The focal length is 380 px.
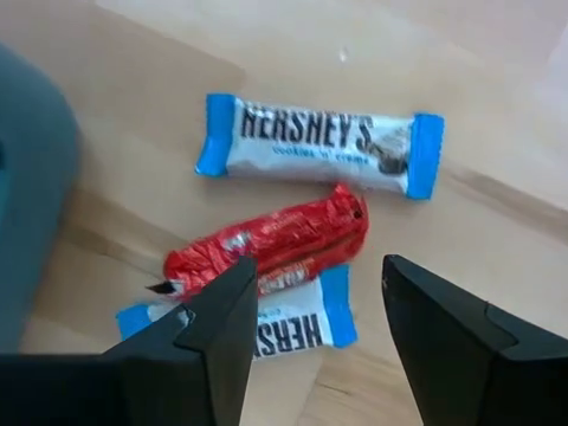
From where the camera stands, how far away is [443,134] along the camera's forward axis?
0.16m

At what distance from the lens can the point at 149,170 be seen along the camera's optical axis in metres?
0.17

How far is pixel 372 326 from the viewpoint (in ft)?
0.55

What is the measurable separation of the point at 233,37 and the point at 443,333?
0.14 metres

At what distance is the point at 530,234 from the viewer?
0.16m

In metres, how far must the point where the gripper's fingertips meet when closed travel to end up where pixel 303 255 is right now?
0.04

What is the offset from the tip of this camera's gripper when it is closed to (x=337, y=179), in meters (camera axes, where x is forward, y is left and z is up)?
(0.051, -0.009, 0.032)

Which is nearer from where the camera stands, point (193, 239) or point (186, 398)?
point (186, 398)

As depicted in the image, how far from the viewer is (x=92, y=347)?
0.17m

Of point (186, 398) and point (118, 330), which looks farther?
point (118, 330)

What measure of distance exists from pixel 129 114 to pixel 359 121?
0.324 feet

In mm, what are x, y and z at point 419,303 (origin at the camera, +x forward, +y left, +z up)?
(83, -29, -20)

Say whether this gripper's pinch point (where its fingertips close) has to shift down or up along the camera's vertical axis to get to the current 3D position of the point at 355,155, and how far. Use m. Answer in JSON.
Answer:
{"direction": "up", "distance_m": 0.041}

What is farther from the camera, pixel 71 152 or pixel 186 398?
pixel 71 152

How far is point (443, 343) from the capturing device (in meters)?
0.07

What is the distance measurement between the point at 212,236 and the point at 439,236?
3.77 inches

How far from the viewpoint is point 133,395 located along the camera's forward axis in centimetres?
3.5

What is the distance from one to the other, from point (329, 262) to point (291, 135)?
2.09 inches

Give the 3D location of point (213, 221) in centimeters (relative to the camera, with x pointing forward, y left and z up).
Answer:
(16.8, 3.0, -0.4)

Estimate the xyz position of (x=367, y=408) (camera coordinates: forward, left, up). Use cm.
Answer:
(16.8, -3.7, -8.6)

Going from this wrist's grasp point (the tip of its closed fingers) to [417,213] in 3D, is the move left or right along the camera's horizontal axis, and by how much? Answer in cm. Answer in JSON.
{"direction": "right", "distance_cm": 4.4}

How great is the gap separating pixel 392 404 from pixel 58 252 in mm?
162

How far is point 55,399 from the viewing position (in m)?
0.03

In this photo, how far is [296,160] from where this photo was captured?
15.5 centimetres

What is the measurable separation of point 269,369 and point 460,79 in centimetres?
15.0
